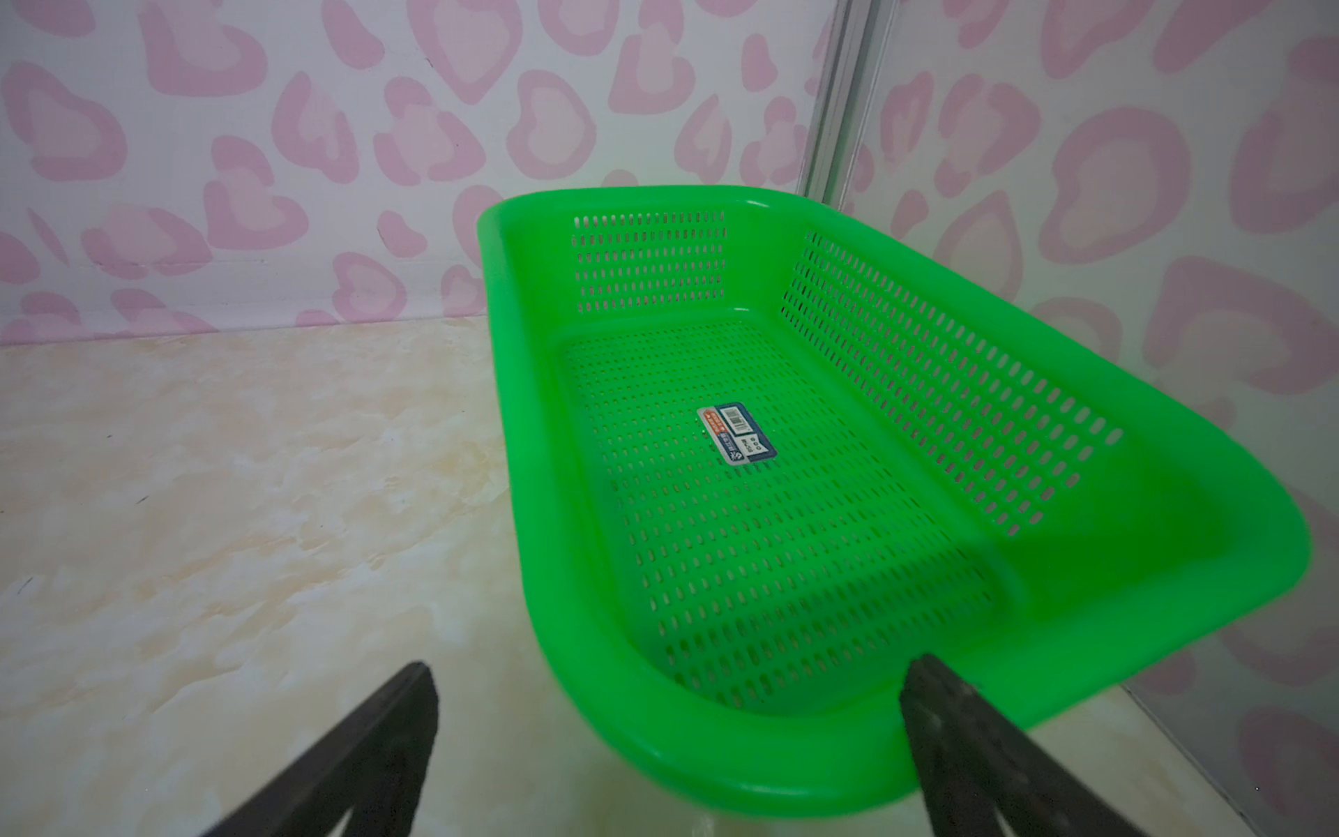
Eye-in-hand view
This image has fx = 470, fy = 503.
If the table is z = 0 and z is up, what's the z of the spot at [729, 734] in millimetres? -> 98 mm
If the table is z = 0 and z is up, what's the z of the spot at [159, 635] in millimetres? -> 0 mm
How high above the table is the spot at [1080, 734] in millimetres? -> 0 mm
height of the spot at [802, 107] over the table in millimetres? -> 151 mm
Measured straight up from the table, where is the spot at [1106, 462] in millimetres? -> 77 mm
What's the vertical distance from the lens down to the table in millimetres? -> 200 mm
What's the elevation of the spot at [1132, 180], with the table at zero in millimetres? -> 156 mm
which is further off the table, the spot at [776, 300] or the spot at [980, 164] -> The spot at [980, 164]
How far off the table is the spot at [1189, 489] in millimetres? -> 90 mm
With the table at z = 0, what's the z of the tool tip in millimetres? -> 101 mm
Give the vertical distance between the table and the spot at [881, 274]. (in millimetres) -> 90 mm
